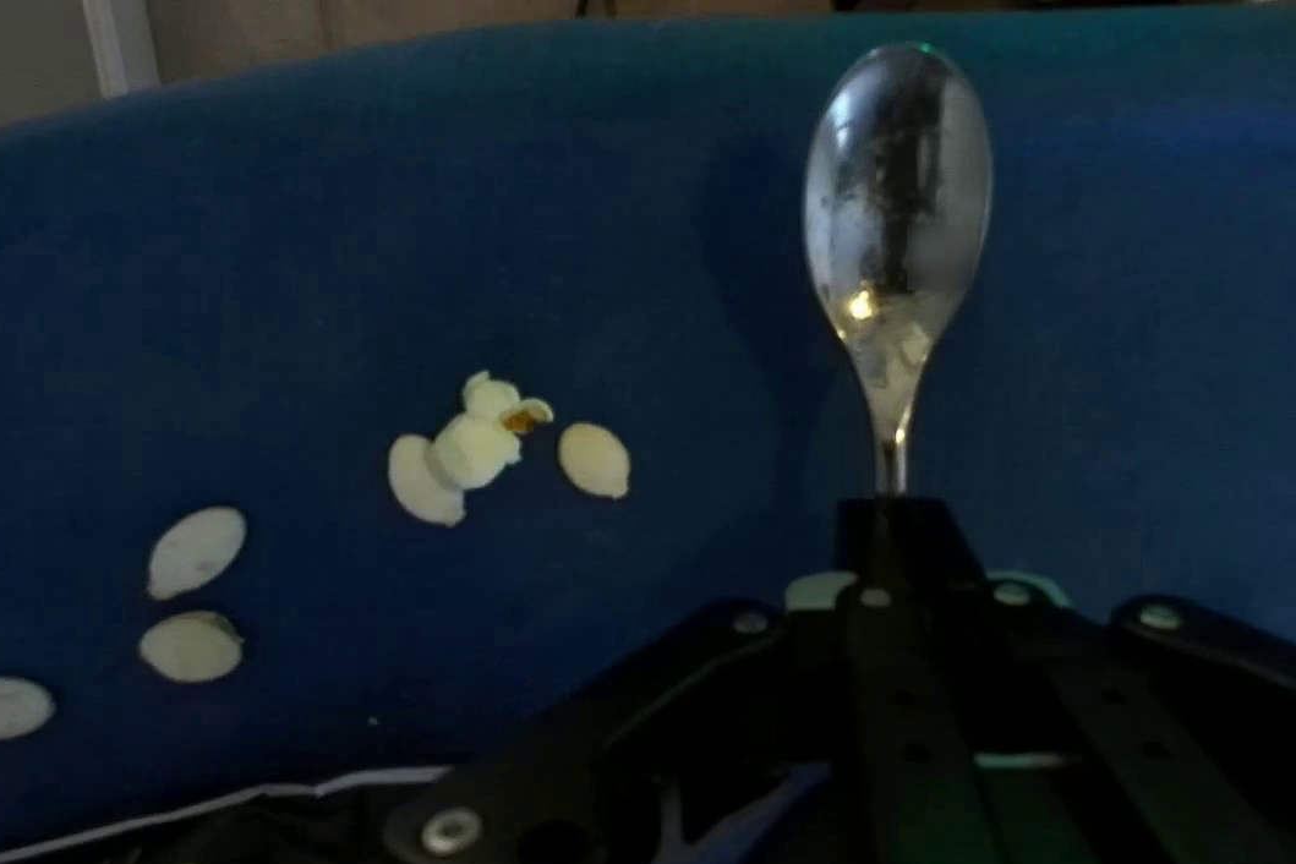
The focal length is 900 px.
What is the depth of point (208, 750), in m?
0.189
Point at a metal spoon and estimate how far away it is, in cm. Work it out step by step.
Location: (901, 142)
Opposite edges: (809, 266), (974, 273)
Apparent size = √((974 - 809)² + (273 - 266)²) = 165 px
Actual size ≈ 3.1 cm
Distance from the camera = focal length · actual size / apparent size = 900 · 3.1 / 165 = 16.9 cm
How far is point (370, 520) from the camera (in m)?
0.186
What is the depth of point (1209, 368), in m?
0.198
